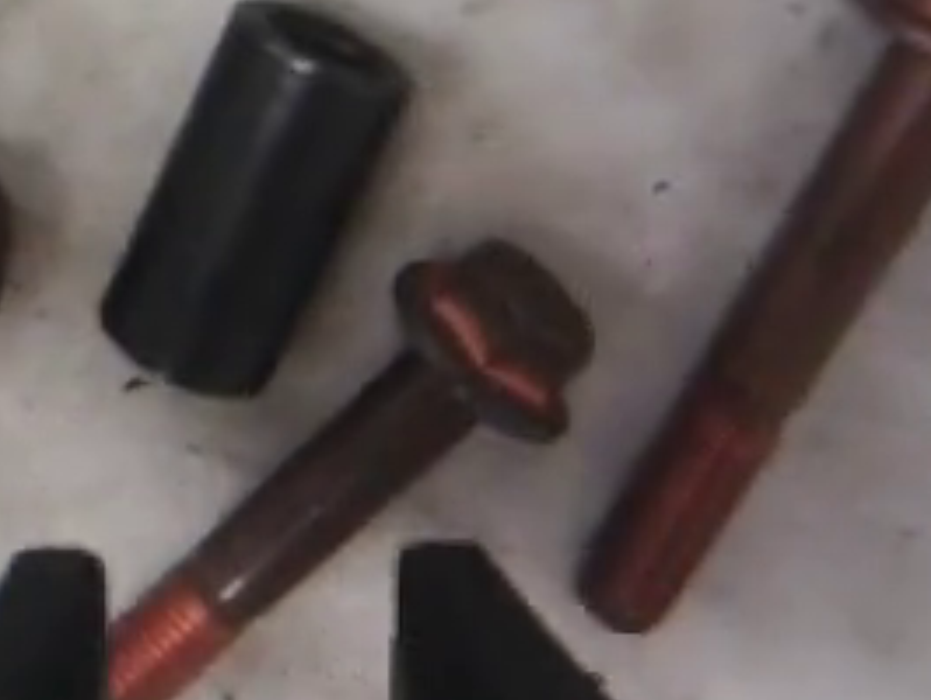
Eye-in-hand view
To grasp the black sleeve, the gripper must open about 1.7 centimetres.
Measured end to end, the black sleeve is approximately 3.7 centimetres.
Relative to the camera, the black sleeve sits at a depth of 15.0 centimetres.
